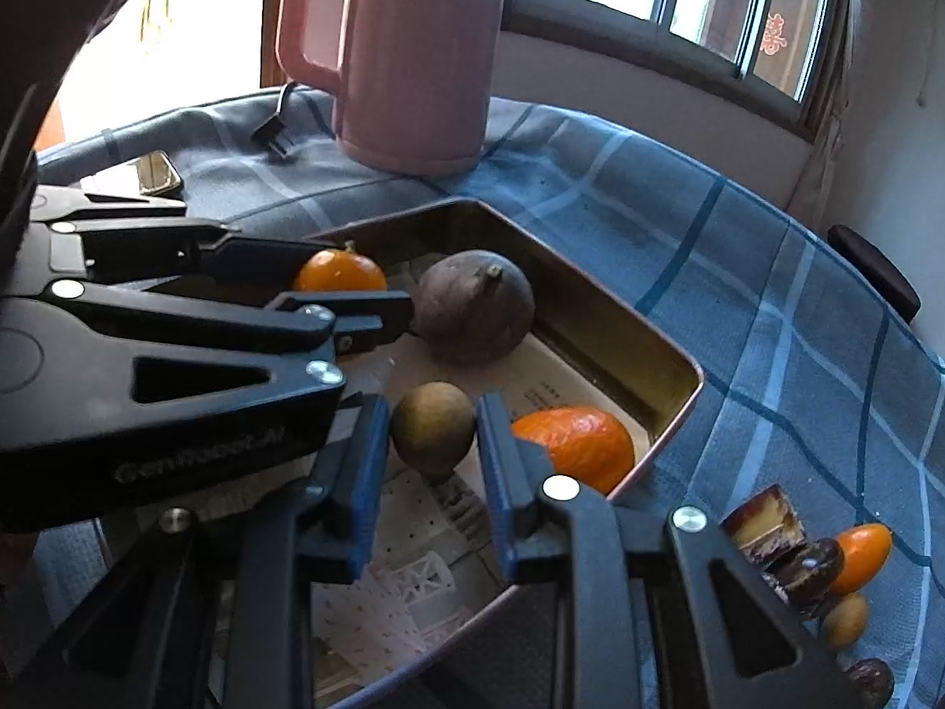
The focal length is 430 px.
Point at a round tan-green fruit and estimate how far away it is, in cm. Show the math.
Pixel: (432, 420)
Opposite edges: (405, 462), (461, 391)
Apparent size = √((461 − 405)² + (462 − 391)²) = 90 px
Actual size ≈ 2.5 cm
Distance = focal length × actual size ÷ apparent size = 430 × 2.5 ÷ 90 = 11.9 cm
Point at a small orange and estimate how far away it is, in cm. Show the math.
Pixel: (329, 271)
Opposite edges: (301, 268), (378, 266)
Apparent size = √((378 − 301)² + (268 − 266)²) = 77 px
Actual size ≈ 2.7 cm
Distance = focal length × actual size ÷ apparent size = 430 × 2.7 ÷ 77 = 15.1 cm
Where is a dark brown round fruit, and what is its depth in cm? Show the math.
Pixel: (474, 309)
Opposite edges: (471, 364), (478, 250)
Apparent size = √((478 − 471)² + (364 − 250)²) = 114 px
Actual size ≈ 4.7 cm
Distance = focal length × actual size ÷ apparent size = 430 × 4.7 ÷ 114 = 17.7 cm
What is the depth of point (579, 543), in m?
0.061
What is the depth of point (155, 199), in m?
0.134
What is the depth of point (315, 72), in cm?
32.0
